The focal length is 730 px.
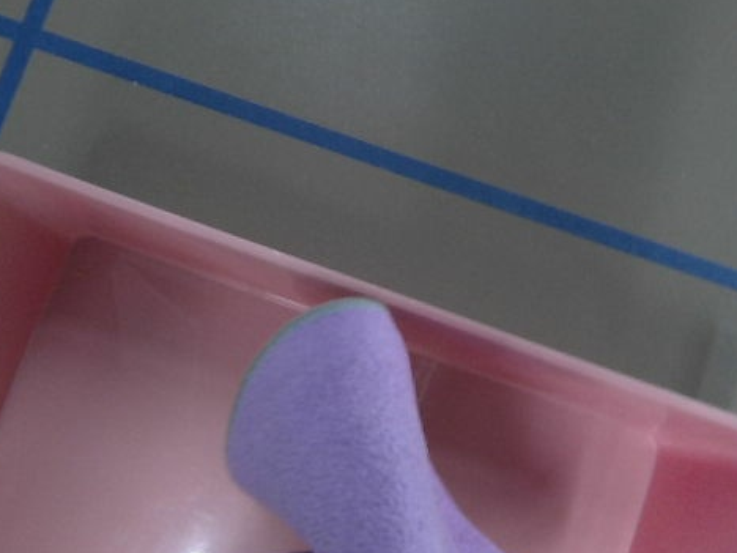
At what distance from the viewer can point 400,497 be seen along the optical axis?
0.190 m

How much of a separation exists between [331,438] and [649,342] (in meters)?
0.219

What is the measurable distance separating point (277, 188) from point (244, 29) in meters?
0.082

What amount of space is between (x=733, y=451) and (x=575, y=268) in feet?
0.359

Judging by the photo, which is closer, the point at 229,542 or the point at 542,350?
the point at 542,350

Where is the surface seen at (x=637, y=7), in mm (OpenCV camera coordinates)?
(139, -139, 381)

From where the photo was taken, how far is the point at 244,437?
23.0 cm

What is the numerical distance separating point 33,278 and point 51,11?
13.6 centimetres

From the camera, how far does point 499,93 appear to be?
37.0 cm

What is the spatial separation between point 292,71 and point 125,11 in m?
0.087

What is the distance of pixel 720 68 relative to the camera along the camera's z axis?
15.01 inches

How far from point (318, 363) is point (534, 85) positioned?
222mm

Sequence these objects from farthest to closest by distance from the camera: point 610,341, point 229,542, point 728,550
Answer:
1. point 610,341
2. point 229,542
3. point 728,550

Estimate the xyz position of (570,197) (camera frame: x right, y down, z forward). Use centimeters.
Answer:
(10.1, -3.9, 36.8)

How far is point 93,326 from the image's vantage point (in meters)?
0.338

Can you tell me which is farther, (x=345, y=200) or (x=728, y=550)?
(x=345, y=200)

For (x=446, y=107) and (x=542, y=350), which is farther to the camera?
(x=446, y=107)

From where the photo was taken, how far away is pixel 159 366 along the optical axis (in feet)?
1.112

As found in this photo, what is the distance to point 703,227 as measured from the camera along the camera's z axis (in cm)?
37.2

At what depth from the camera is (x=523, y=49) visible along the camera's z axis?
0.374 metres

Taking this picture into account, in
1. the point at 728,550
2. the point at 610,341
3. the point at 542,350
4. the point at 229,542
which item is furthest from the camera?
the point at 610,341

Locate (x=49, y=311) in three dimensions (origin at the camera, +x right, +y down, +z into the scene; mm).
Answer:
(-148, 16, 336)

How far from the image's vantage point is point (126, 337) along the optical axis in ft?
1.111
